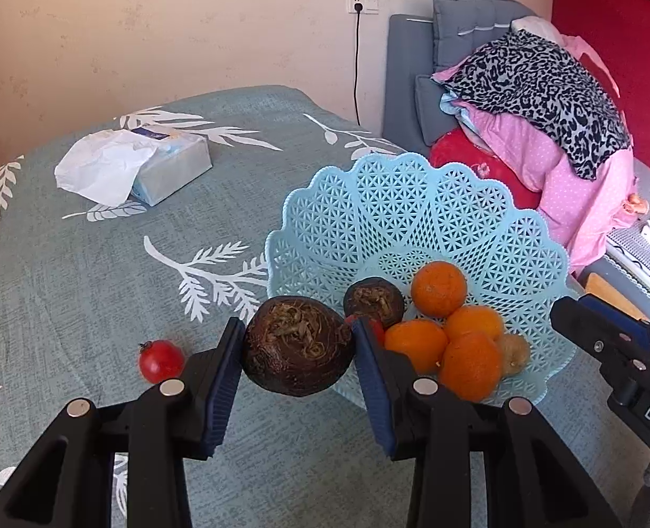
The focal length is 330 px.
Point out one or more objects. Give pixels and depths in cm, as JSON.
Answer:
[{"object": "dark brown fruit", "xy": [297, 345], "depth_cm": 10.5}, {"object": "blue basket", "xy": [413, 211], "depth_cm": 27.4}]

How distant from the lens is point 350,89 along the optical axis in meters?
1.301

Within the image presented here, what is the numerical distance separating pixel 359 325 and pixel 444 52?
5.135 ft

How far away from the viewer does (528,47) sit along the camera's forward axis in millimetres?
1044

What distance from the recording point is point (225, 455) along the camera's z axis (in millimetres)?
155

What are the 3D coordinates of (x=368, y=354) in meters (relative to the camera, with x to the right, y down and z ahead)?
(0.014, 0.028, 0.099)

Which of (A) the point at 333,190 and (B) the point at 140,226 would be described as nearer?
(A) the point at 333,190

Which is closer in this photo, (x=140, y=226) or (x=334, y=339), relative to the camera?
(x=334, y=339)

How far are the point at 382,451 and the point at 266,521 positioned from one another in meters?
0.075

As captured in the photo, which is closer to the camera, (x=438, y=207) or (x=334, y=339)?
(x=334, y=339)

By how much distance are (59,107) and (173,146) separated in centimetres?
82.5

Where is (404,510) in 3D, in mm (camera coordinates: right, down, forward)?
(46, 135, 137)

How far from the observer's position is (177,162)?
0.298m

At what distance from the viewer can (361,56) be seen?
1218 mm

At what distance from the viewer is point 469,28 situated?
1117 mm

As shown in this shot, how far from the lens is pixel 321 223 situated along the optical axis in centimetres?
24.3

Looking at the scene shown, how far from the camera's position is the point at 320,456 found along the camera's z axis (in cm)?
16.0

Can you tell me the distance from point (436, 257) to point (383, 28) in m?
1.413
